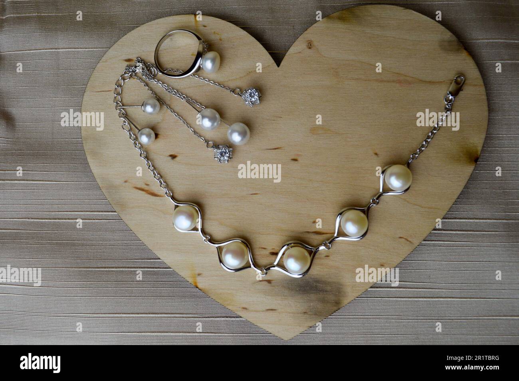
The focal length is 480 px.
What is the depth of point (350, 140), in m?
0.189
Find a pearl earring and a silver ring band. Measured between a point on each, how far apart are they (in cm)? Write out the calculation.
Pearl earring: pixel (143, 133), depth ≈ 18.9 cm
Silver ring band: pixel (195, 62), depth ≈ 18.9 cm
Difference across the image ≈ 3.5 cm
Depth difference = 18.9 - 18.9 = 0.0 cm
Distance = √(difference across the image² + depth difference²) = √(3.5² + 0.0²) = 3.5 cm
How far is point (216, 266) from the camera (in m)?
0.187
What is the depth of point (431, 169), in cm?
18.7
